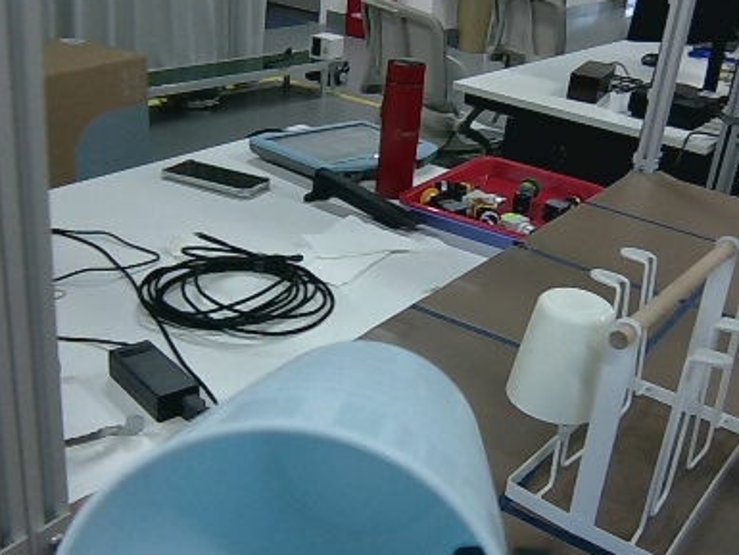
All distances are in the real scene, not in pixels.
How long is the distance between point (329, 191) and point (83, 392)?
2.034ft

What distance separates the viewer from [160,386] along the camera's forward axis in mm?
876

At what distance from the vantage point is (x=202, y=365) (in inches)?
38.38

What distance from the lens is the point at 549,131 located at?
2.219 m

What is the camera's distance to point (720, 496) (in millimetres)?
707

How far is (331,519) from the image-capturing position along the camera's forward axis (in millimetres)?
217

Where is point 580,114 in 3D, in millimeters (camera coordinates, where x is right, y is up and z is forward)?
(505, 391, 2099)

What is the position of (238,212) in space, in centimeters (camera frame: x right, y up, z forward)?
(-19.6, 9.9, 136.9)

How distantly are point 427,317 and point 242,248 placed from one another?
39.2 cm

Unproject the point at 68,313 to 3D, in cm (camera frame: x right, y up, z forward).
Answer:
(-34.2, -4.2, 105.0)

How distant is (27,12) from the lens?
1.528 feet

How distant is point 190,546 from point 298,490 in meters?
0.036

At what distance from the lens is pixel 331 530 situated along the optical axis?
21.6 cm

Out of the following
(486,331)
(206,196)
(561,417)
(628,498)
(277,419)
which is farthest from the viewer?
(206,196)

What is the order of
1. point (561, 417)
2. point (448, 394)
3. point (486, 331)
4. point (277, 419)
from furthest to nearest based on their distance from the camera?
point (486, 331), point (561, 417), point (448, 394), point (277, 419)

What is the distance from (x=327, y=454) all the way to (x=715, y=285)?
61.8cm

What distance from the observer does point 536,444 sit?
75.5 cm

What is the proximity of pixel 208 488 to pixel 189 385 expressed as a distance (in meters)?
0.706

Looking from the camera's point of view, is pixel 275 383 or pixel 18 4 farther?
pixel 18 4

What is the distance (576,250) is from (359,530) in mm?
993

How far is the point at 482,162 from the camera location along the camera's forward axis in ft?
5.172

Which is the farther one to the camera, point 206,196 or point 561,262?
point 206,196

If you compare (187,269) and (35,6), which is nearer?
(35,6)
